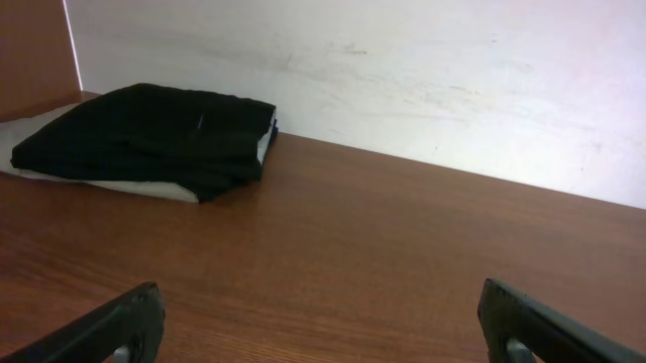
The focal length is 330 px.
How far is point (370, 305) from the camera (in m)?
0.31
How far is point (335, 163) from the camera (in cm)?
55.3
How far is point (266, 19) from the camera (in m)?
0.54
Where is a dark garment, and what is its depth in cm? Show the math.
Pixel: (153, 132)
Edges: (53, 121), (256, 154)
Span in pixels = √((256 − 53)² + (154 − 121)²) = 206 px
Actual span ≈ 25.9 cm
Depth = focal length × actual span ÷ span in pixels = 330 × 25.9 ÷ 206 = 41.5 cm
